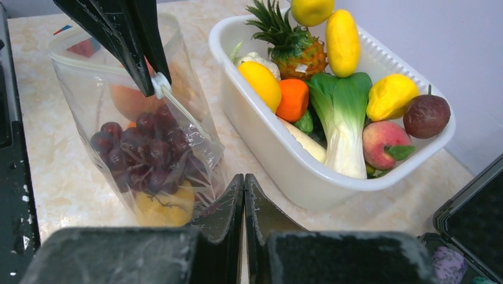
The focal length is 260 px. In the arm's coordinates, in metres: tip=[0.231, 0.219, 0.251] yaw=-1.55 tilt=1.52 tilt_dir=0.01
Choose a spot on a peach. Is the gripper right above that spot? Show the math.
Peach: pixel (385, 135)
Spot straight below the gripper: (213, 266)
Error right in the picture ≈ 0.220 m
Error up in the picture ≈ 0.153 m
Picture right, in the arm's axes = (cos(yaw), sin(yaw)) = (cos(-1.55), sin(-1.55)) = (0.021, -1.000)
Picture up, in the arm's axes = (-sin(yaw), cos(yaw)) = (1.000, 0.021)
Move = error right · picture right + error up · picture up = 0.220 · (0.021, -1.000) + 0.153 · (1.000, 0.021) = (0.158, -0.217) m
Goal = tip + move = (0.231, 0.219) + (0.158, -0.217) = (0.389, 0.002) m
Distance to move = √(0.158² + (-0.217)²) = 0.268 m
Lined up (within 0.02 m)? 0.268 ≥ 0.02, so no
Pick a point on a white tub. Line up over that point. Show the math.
White tub: pixel (317, 187)
Spot straight below the gripper: (213, 266)
Error right in the picture ≈ 0.114 m
Error up in the picture ≈ 0.074 m
Picture right, in the arm's axes = (cos(yaw), sin(yaw)) = (cos(-1.55), sin(-1.55)) = (0.021, -1.000)
Picture up, in the arm's axes = (-sin(yaw), cos(yaw)) = (1.000, 0.021)
Move = error right · picture right + error up · picture up = 0.114 · (0.021, -1.000) + 0.074 · (1.000, 0.021) = (0.076, -0.112) m
Goal = tip + move = (0.231, 0.219) + (0.076, -0.112) = (0.307, 0.107) m
Distance to move = √(0.076² + (-0.112)²) = 0.135 m
Lined up to begin with (within 0.02 m)? 0.135 ≥ 0.02, so no
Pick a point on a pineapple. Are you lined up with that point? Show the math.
Pineapple: pixel (296, 51)
Spot straight below the gripper: (213, 266)
Error right in the picture ≈ 0.105 m
Error up in the picture ≈ 0.318 m
Picture right, in the arm's axes = (cos(yaw), sin(yaw)) = (cos(-1.55), sin(-1.55)) = (0.021, -1.000)
Picture up, in the arm's axes = (-sin(yaw), cos(yaw)) = (1.000, 0.021)
Move = error right · picture right + error up · picture up = 0.105 · (0.021, -1.000) + 0.318 · (1.000, 0.021) = (0.320, -0.098) m
Goal = tip + move = (0.231, 0.219) + (0.320, -0.098) = (0.551, 0.121) m
Distance to move = √(0.320² + (-0.098)²) = 0.335 m
Lined up (within 0.02 m)? 0.335 ≥ 0.02, so no
